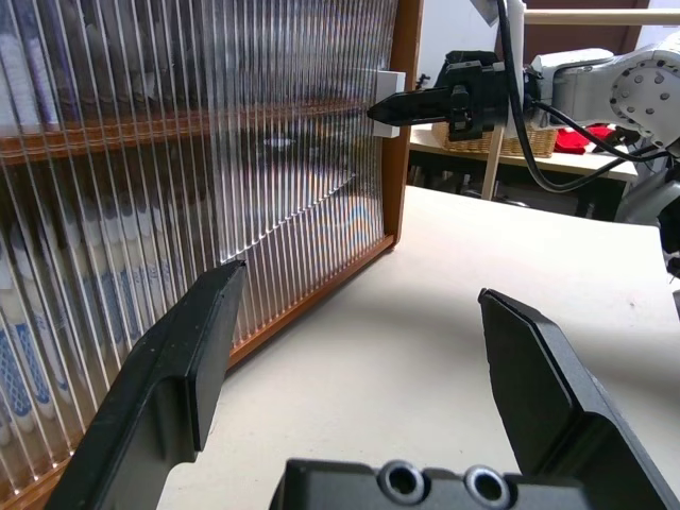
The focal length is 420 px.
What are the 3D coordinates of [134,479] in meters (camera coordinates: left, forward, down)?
(0.030, 0.061, 0.033)

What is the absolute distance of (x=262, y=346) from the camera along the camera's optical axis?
32.1cm

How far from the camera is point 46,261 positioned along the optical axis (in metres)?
0.169

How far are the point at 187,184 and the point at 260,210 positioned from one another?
61mm

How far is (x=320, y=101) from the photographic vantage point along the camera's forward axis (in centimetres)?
29.4

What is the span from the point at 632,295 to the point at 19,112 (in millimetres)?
482

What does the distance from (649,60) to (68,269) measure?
1.206 feet

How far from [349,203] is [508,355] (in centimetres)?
28.6

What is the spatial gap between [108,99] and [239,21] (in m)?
0.085

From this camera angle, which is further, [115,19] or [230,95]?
[230,95]

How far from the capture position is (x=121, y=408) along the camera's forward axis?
62 millimetres

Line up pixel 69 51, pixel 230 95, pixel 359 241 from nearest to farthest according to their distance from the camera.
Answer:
pixel 69 51 < pixel 230 95 < pixel 359 241

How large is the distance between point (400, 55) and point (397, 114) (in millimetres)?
61

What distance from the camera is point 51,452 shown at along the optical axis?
194 millimetres

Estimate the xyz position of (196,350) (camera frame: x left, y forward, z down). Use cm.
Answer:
(2.4, 7.1, 1.6)

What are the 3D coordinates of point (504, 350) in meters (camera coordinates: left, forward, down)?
(-0.038, 0.096, 0.022)

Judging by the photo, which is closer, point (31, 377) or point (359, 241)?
point (31, 377)

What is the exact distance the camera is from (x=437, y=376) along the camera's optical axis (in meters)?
0.297

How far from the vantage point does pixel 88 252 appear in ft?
0.600

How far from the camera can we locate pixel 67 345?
0.608ft

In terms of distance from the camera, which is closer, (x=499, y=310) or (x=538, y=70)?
(x=499, y=310)

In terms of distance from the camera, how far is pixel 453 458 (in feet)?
0.781

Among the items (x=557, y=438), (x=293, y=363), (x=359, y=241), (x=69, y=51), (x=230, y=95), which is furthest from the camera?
(x=359, y=241)
